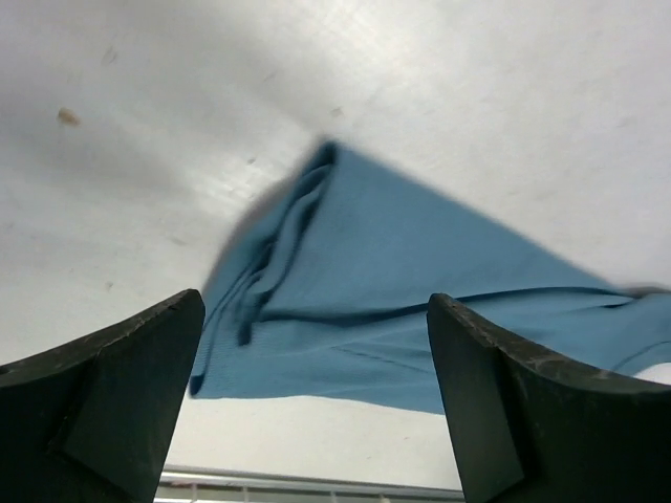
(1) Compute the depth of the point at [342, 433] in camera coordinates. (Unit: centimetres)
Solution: 33.1 centimetres
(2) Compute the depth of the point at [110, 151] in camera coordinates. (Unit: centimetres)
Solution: 16.4 centimetres
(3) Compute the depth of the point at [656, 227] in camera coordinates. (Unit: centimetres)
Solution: 29.0 centimetres
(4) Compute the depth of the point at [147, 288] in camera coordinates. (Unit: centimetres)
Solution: 20.4 centimetres
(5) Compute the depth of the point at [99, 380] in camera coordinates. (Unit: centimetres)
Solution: 8.5 centimetres
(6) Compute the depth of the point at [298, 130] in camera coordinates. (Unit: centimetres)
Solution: 18.0 centimetres
